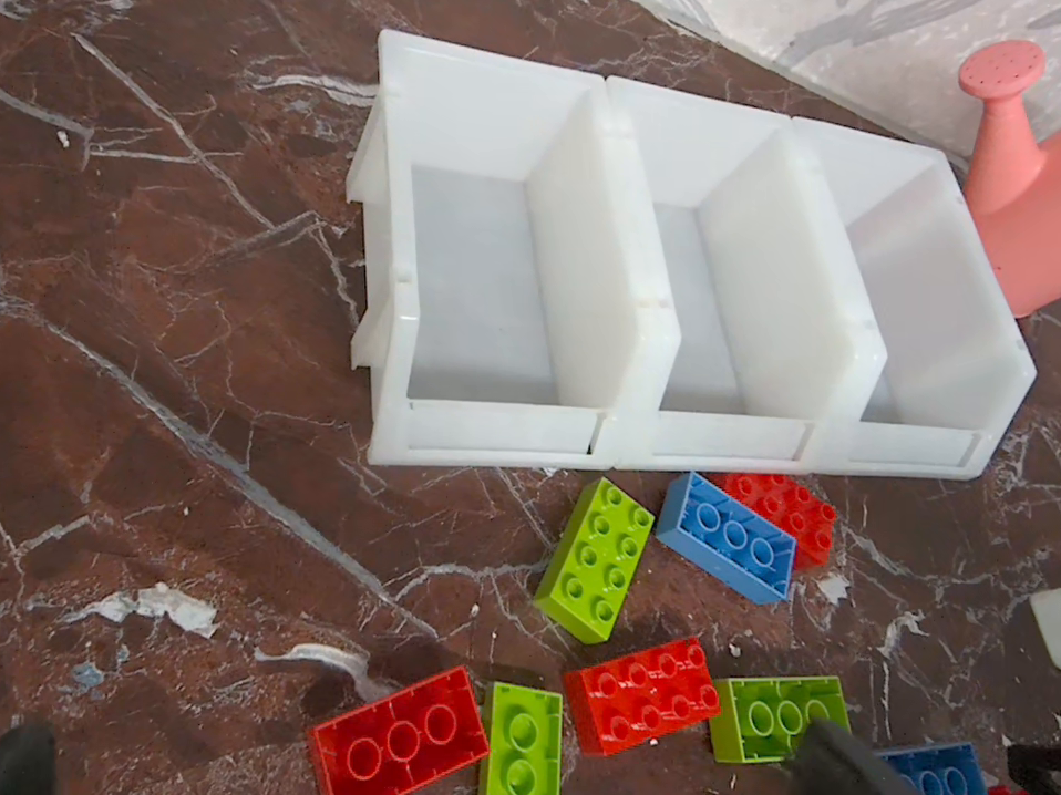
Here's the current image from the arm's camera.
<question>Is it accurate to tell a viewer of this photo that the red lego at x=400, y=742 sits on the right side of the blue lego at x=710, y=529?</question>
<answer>no</answer>
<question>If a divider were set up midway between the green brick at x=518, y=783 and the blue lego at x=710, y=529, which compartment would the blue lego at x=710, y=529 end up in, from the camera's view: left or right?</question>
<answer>right</answer>
